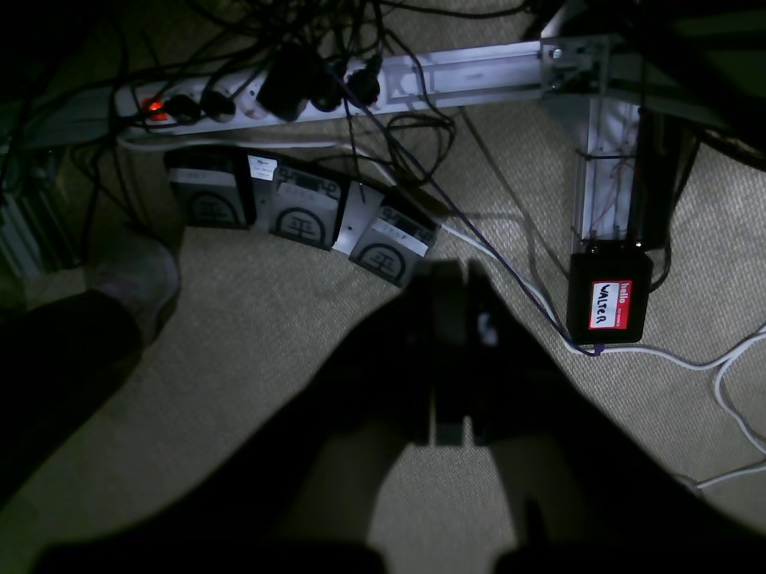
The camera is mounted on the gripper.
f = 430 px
Q1. From the camera's view, can you rule out the power strip being to the right of the name tag located at (610, 306)?
A1. Yes

Q2. If each half of the frame held a separate inventory, which half's inventory, left or right, would contain the name tag located at (610, 306)?
A2. Right

